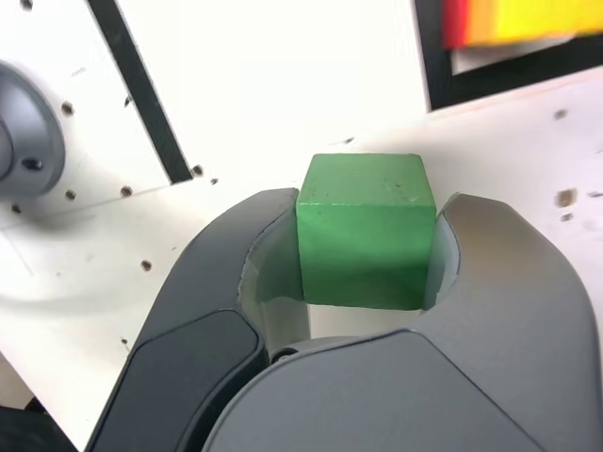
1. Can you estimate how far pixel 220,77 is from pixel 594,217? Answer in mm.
264 mm
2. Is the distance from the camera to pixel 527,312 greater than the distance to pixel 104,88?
no
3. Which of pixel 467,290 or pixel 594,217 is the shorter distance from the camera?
pixel 467,290
